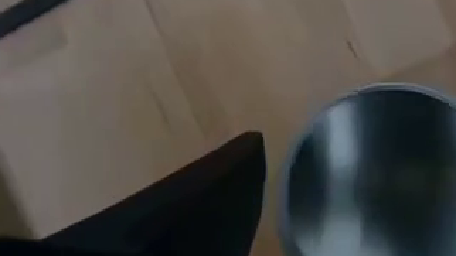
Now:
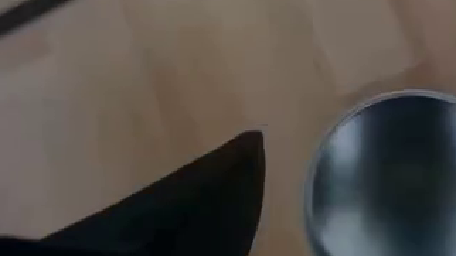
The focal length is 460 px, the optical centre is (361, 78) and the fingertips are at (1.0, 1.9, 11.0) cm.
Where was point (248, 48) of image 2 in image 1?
[273, 33]
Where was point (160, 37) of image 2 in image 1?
[183, 23]
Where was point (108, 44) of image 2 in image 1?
[129, 32]
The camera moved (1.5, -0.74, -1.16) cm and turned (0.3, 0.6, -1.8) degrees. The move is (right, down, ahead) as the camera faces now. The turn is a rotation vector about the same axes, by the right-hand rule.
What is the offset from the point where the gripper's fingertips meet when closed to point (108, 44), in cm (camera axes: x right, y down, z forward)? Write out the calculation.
Match in image 1: (129, 32)
Lens distortion: small
Without the rotation = (129, 32) rotated by (-0.3, -0.6, 1.8) degrees = (125, 27)
Shift in x = 125 - 108 = 17 px
Pixels from centre = 125 - 361 = -236 px
Depth = (focal length * move right - pixels from centre * move ahead) / shift = (460 * 1.5 - (-236) * (-1.16)) / 17 = (690 - 273.76) / 17 = 416.24 / 17 = 24.5 cm
Right of the camera ~ -13.6 cm
Down from the camera ~ -1.9 cm
Offset = (right, down, depth) - fingertips = (-13.6, -1.9, 24.5) - (1.0, 1.9, 11.0) = (-14.6, -3.8, 13.5) cm
Between the fingers? no
